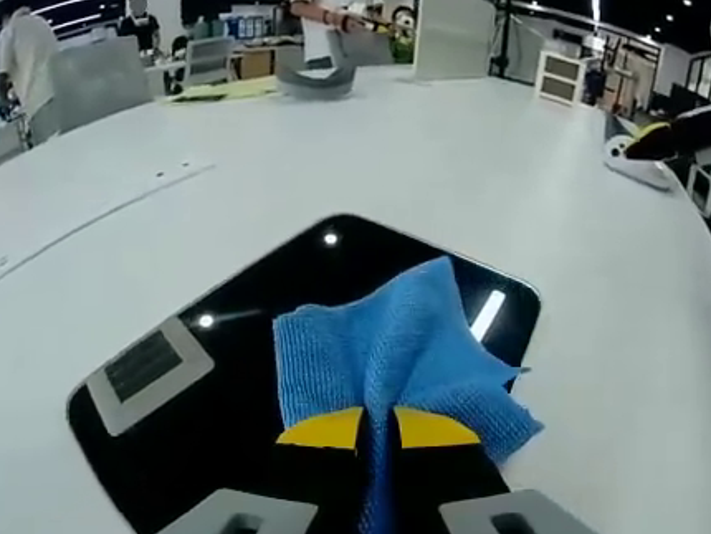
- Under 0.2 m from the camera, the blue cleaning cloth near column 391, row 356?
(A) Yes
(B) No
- A
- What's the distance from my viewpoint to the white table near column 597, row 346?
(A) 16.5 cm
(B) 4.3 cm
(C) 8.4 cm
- A
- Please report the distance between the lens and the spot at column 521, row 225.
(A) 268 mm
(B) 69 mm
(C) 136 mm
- A
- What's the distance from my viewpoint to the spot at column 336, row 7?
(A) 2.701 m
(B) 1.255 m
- B
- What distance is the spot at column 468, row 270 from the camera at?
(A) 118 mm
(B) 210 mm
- B
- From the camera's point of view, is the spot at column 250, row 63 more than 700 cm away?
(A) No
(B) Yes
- A
